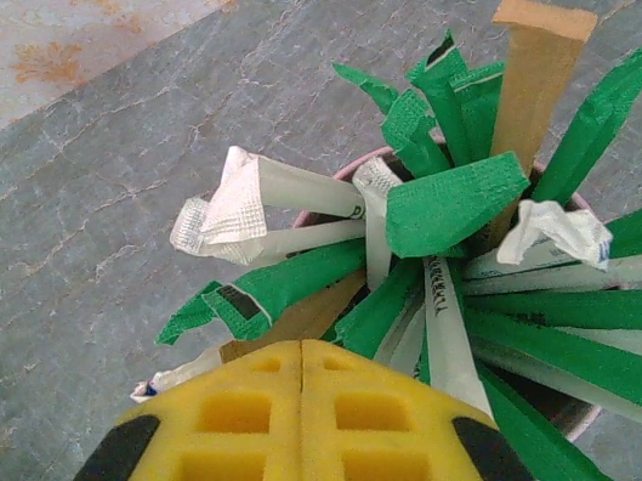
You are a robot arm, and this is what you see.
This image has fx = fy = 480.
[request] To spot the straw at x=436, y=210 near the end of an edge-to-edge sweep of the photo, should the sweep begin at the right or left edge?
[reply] left
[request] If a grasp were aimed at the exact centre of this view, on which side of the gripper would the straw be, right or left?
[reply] right
